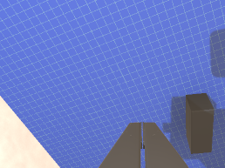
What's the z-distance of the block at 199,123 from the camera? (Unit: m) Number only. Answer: 0.249
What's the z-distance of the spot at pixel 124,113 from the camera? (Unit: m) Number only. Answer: 0.297
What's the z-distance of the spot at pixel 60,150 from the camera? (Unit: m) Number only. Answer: 0.345
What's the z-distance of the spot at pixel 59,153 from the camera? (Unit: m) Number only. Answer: 0.348
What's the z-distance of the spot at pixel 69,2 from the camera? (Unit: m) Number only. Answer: 0.228
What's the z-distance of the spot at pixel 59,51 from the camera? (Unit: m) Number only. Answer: 0.259
